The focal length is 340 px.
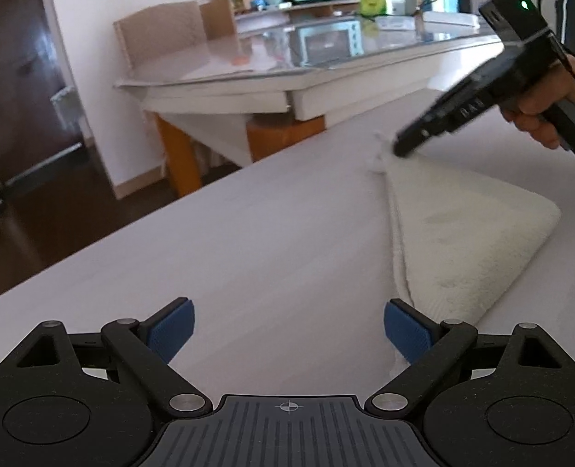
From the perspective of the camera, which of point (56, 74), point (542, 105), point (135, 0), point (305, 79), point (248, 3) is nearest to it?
point (542, 105)

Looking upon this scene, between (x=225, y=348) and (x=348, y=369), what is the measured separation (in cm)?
7.6

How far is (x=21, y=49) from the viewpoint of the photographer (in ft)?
6.505

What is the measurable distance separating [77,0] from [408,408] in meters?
1.886

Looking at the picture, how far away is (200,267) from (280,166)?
0.553 feet

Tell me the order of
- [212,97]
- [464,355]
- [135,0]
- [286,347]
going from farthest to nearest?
[135,0] → [212,97] → [286,347] → [464,355]

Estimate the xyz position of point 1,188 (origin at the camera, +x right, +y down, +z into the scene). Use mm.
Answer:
(-2619, -380, 2322)

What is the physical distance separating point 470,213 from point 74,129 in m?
3.146

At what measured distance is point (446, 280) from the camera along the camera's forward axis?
0.213m

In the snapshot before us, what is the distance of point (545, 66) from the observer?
0.658ft

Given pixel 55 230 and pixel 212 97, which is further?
pixel 55 230

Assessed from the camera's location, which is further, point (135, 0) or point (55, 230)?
point (55, 230)

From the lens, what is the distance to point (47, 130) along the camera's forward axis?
8.015 ft

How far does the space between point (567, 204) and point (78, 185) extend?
8.273 feet

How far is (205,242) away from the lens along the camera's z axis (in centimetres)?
29.7

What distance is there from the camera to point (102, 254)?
1.004ft

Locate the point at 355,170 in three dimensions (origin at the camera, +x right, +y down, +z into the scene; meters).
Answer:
(0.071, -0.066, 0.354)

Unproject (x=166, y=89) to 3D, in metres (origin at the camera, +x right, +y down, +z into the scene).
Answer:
(-0.181, -0.213, 0.459)

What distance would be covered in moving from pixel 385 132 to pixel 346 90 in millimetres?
77

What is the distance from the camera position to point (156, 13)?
4.167ft

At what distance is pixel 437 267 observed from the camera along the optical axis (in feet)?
0.733

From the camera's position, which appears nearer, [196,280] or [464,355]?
[464,355]

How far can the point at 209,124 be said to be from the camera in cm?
56.5
